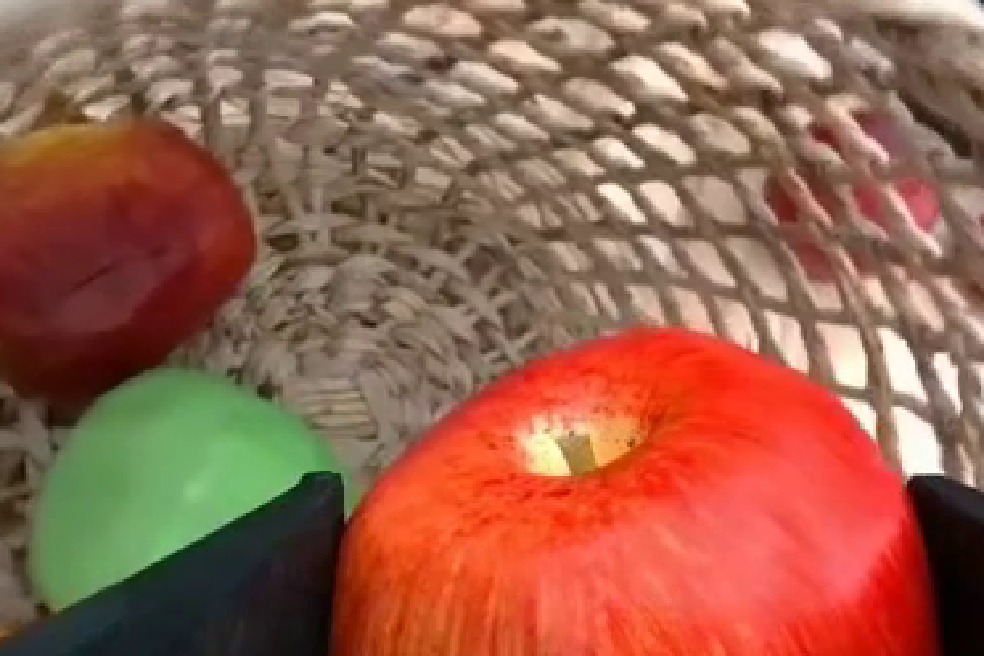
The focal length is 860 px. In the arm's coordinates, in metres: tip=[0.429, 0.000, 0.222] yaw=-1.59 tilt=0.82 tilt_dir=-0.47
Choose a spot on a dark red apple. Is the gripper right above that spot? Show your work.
Dark red apple: pixel (80, 249)
Where the gripper would land: (638, 506)
Gap right in the image ≈ -0.086 m
Gap up in the image ≈ 0.086 m
Image right, in the arm's axes = (cos(yaw), sin(yaw)) = (cos(-1.59), sin(-1.59)) = (-0.019, -1.000)
Image up, in the arm's axes = (-sin(yaw), cos(yaw)) = (1.000, -0.019)
Move = gap right × image right + gap up × image up = -0.086 × (-0.019, -1.000) + 0.086 × (1.000, -0.019) = (0.088, 0.084) m
New position = tip + move = (0.429, 0.000) + (0.088, 0.084) = (0.517, 0.084) m
Distance to move = √(0.088² + 0.084²) = 0.122 m
Lined up (within 0.02 m)? 0.122 ≥ 0.02, so no
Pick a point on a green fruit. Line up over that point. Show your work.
Green fruit: pixel (152, 485)
Where the gripper would land: (638, 506)
Gap right in the image ≈ -0.058 m
Gap up in the image ≈ 0.024 m
Image right, in the arm's axes = (cos(yaw), sin(yaw)) = (cos(-1.59), sin(-1.59)) = (-0.019, -1.000)
Image up, in the arm's axes = (-sin(yaw), cos(yaw)) = (1.000, -0.019)
Move = gap right × image right + gap up × image up = -0.058 × (-0.019, -1.000) + 0.024 × (1.000, -0.019) = (0.025, 0.058) m
New position = tip + move = (0.429, 0.000) + (0.025, 0.058) = (0.454, 0.058) m
Distance to move = √(0.025² + 0.058²) = 0.063 m
Already lined up (within 0.02 m)? 0.063 ≥ 0.02, so no
